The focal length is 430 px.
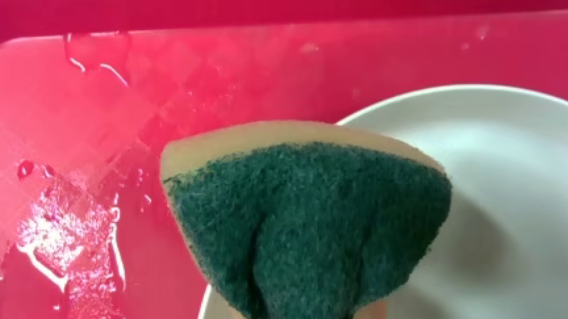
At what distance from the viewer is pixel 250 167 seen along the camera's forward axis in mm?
78

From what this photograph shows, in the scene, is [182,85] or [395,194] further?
[182,85]

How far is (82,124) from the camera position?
15.4 cm

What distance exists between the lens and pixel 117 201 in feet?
0.492

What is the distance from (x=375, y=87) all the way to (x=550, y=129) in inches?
2.60

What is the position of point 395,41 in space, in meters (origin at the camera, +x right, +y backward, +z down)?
(0.043, -0.163, -0.045)

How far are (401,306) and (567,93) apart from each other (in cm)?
10.6

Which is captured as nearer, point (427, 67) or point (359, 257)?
point (359, 257)

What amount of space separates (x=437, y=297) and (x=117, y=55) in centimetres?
14.2

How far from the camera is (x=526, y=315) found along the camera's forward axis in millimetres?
144

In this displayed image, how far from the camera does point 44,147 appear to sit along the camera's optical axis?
0.499ft

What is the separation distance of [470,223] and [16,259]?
0.157 metres

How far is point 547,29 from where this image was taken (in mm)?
166

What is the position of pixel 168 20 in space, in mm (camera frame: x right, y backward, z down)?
(-41, -159, -49)

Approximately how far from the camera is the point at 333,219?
79 mm

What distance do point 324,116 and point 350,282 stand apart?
8.6 cm

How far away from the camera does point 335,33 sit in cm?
16.3

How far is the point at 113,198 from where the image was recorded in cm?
15.0

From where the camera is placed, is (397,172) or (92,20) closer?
(397,172)

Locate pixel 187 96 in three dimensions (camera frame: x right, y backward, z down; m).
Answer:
(-0.034, -0.157, -0.022)
